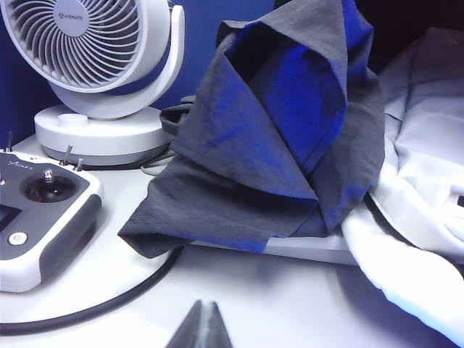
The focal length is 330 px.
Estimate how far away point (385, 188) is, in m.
0.302
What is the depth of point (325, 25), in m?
0.236
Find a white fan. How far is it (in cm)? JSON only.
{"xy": [92, 47], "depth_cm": 43.4}
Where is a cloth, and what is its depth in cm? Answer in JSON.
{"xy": [278, 144], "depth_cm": 28.0}
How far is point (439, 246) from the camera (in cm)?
25.9
